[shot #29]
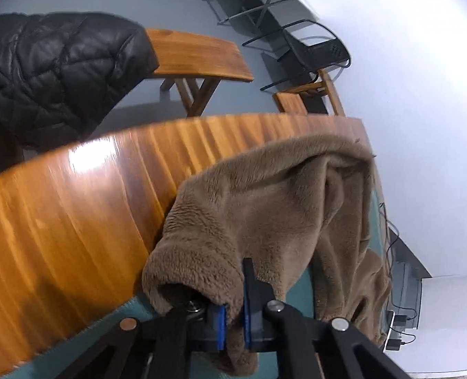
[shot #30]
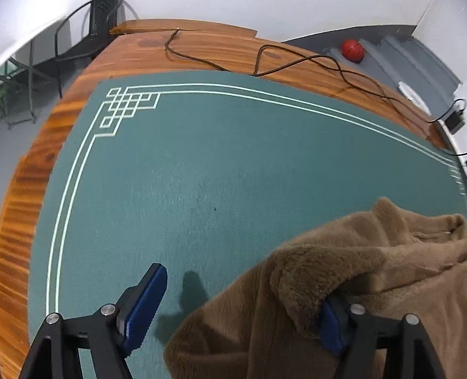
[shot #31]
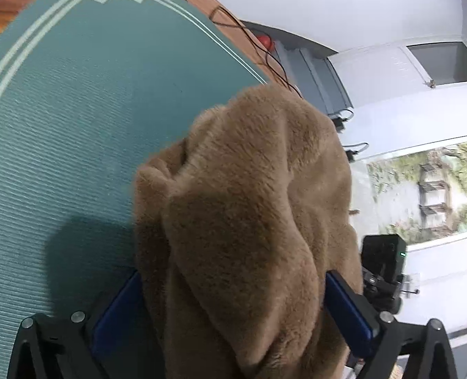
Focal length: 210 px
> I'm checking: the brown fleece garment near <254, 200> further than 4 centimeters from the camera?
yes
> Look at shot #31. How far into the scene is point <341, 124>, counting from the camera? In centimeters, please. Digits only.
67.0
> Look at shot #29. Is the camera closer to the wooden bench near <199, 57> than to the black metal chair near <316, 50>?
yes
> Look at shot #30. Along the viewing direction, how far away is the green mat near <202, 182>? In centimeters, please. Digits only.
17.5
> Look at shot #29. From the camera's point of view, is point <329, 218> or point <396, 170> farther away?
point <396, 170>
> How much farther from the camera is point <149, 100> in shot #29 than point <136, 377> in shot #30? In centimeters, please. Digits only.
83.6
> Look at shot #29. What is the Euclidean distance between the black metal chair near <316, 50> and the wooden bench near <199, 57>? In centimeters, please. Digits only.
153.0
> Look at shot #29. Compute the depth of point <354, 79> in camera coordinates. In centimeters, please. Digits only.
150.6
